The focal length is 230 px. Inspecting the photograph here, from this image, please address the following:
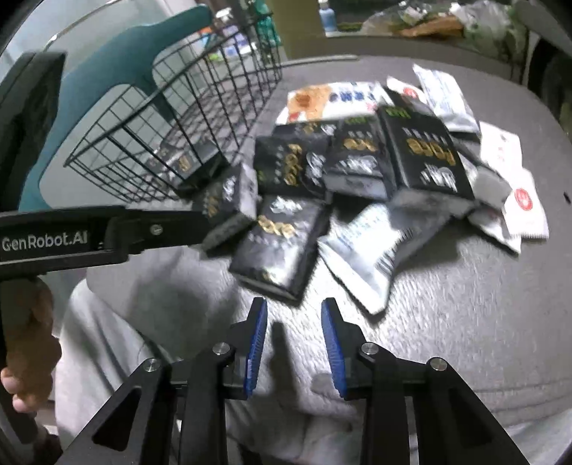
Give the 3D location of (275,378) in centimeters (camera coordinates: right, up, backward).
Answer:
(-0.7, -9.1, -12.6)

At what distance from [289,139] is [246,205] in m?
0.063

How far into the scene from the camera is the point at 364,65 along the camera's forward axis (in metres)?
0.288

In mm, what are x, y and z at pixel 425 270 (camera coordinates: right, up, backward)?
(91, -24, -131)

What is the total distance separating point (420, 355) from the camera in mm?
107

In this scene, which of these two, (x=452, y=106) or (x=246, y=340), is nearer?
(x=246, y=340)

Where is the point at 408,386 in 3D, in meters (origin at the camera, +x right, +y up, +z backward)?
(0.041, -0.051, -0.057)

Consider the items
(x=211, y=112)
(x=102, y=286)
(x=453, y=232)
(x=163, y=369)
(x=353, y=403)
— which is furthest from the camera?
(x=211, y=112)

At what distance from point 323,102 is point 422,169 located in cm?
15.4

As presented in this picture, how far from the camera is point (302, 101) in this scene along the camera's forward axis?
0.218 meters

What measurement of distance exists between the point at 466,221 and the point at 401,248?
7.1cm

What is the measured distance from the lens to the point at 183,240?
122 millimetres

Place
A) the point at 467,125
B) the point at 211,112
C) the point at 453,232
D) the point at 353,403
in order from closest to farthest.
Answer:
the point at 353,403 → the point at 453,232 → the point at 467,125 → the point at 211,112

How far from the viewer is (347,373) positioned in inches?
2.57

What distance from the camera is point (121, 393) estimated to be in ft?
0.153

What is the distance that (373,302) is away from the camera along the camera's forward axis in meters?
0.120

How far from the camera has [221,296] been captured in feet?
0.545

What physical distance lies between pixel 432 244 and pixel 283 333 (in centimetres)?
11.8

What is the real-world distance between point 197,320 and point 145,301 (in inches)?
2.79

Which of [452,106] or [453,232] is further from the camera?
[452,106]

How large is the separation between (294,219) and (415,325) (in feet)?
0.340

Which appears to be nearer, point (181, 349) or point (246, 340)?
point (246, 340)

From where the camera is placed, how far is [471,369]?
89mm
